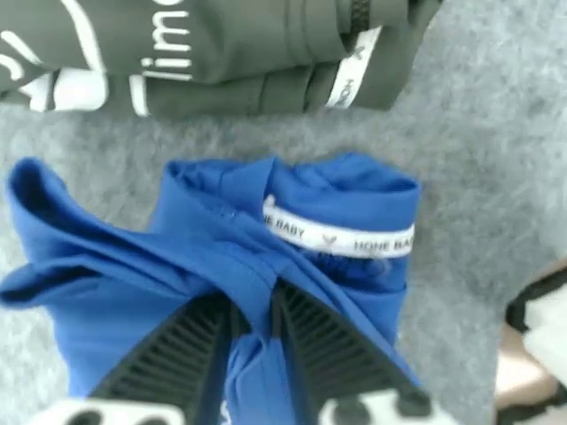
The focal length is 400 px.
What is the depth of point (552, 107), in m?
0.160
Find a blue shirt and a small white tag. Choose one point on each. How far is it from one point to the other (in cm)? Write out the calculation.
Blue shirt: at (109, 282), depth ≈ 13.4 cm
Small white tag: at (312, 235), depth ≈ 15.4 cm
Difference in the image plane ≈ 7.1 cm
Depth difference = 15.4 − 13.4 = 2.0 cm
Distance = √(difference in the image plane² + depth difference²) = √(7.1² + 2.0²) = 7.4 cm
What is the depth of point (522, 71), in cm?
16.0
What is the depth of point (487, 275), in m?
0.172
